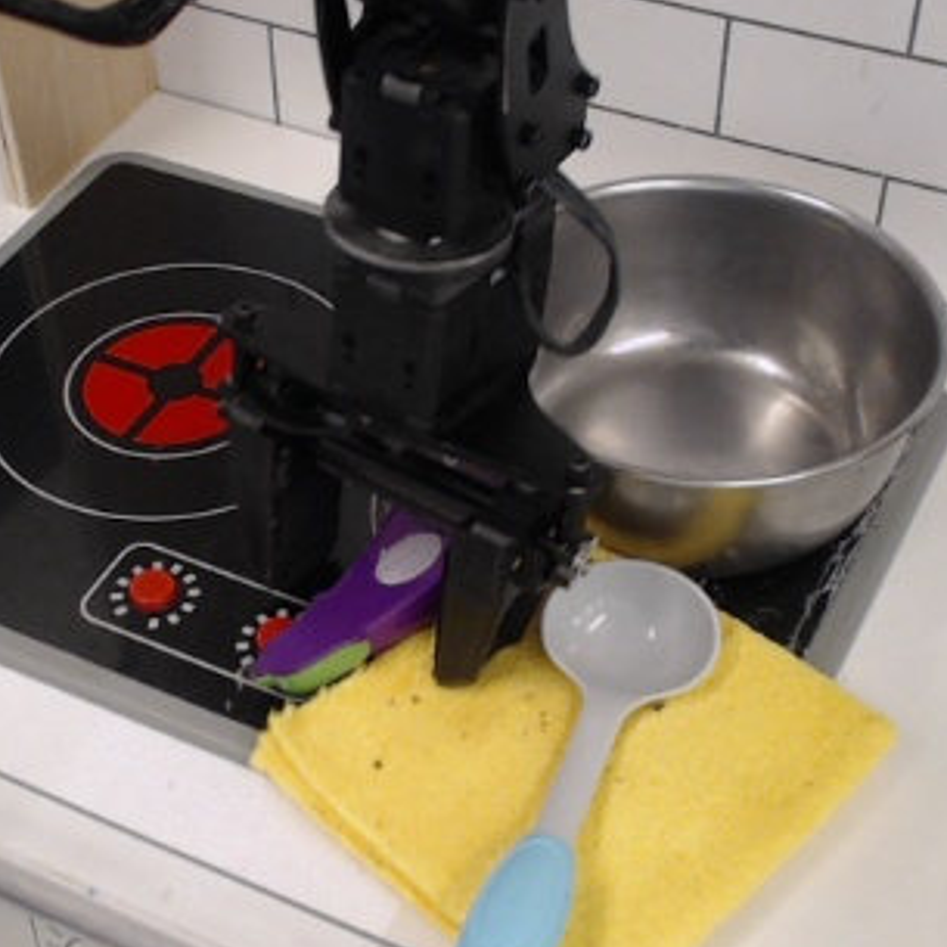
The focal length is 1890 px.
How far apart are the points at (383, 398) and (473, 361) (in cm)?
2.1
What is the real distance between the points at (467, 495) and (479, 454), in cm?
1.9
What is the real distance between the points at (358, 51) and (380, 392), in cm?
7.5
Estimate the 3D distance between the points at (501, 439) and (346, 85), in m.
0.084
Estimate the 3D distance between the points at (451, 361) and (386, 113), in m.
0.058
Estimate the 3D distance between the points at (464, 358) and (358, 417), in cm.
2.7
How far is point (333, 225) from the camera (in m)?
0.386
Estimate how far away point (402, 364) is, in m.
0.402
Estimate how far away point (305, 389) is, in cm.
44.8
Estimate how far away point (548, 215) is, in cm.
41.1
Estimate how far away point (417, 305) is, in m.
0.390
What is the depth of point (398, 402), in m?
0.408
